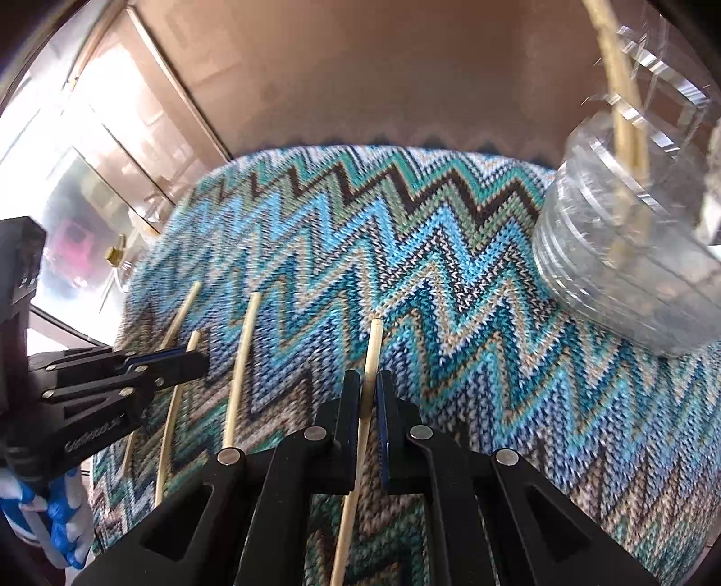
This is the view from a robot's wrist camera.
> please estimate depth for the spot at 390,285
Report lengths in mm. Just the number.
153
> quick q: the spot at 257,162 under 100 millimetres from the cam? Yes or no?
no
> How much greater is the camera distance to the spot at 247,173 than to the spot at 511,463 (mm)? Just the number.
174
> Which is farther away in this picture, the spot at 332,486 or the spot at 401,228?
spot at 401,228
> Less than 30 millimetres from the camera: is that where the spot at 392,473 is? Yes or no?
no
